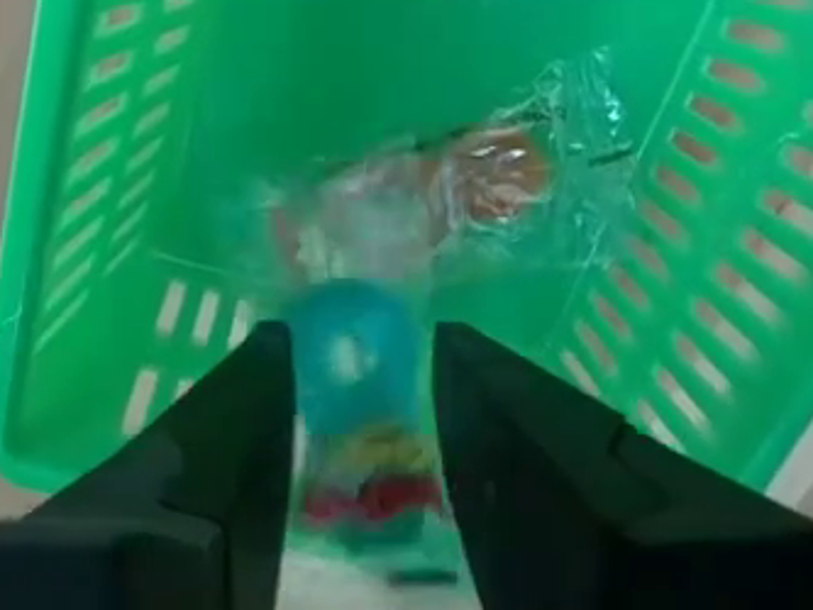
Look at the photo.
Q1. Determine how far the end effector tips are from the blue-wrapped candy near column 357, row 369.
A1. Approx. 5mm

